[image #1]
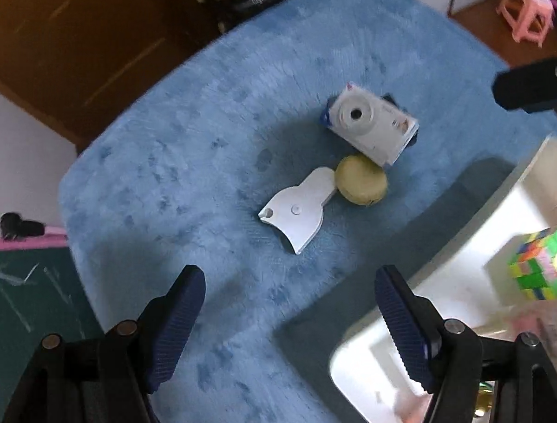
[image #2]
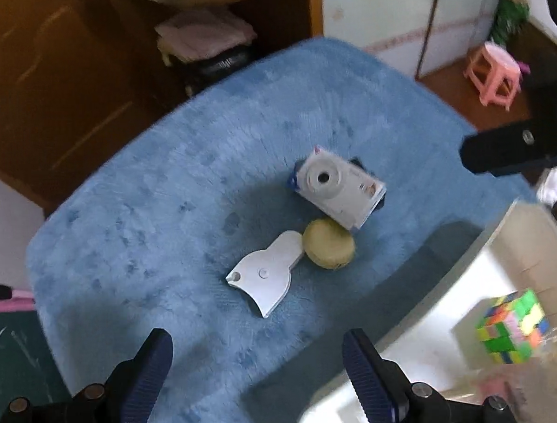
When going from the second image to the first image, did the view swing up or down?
Down
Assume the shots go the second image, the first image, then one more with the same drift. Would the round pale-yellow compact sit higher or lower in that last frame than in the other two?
Higher
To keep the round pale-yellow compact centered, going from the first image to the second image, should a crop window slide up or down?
Down
